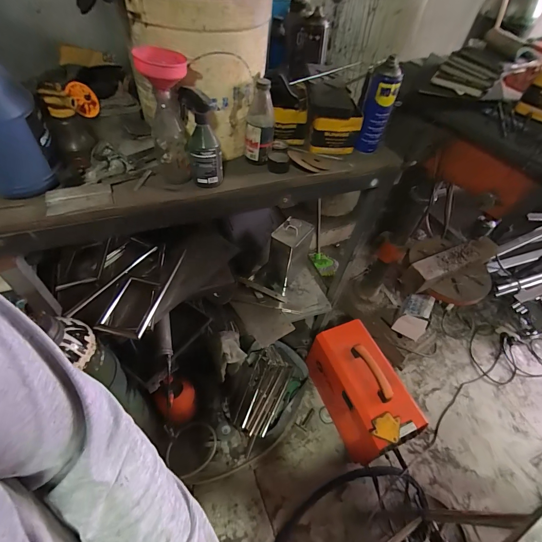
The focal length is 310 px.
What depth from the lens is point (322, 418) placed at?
1.38 meters

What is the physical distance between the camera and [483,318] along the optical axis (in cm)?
184.7

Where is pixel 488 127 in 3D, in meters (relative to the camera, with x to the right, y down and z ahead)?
(0.606, -0.401, 0.872)

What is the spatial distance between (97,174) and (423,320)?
1.40 meters

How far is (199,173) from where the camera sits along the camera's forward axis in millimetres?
632

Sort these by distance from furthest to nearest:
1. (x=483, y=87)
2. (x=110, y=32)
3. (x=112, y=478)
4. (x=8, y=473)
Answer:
1. (x=483, y=87)
2. (x=110, y=32)
3. (x=112, y=478)
4. (x=8, y=473)

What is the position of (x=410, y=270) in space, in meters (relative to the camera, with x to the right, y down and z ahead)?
(0.509, -0.003, 1.141)

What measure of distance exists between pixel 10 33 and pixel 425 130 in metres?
1.14

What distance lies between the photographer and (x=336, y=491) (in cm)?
120.9

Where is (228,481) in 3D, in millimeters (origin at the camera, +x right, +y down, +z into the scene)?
(-162, 812, 1207)

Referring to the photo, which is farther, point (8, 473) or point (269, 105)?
point (269, 105)

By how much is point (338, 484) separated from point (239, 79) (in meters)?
1.37

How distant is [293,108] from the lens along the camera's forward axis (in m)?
0.72

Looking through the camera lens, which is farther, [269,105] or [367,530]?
[367,530]

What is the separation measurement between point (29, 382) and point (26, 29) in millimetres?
829

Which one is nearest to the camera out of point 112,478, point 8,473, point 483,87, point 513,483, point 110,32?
point 8,473

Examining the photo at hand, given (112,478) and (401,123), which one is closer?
(112,478)

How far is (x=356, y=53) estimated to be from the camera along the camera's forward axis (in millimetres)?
1362

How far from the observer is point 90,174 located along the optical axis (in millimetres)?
610

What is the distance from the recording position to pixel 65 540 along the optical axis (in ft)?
0.92

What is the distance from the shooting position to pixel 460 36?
1.76 m

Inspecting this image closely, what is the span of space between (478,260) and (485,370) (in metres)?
0.75

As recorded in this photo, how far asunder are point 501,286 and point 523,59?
1315mm
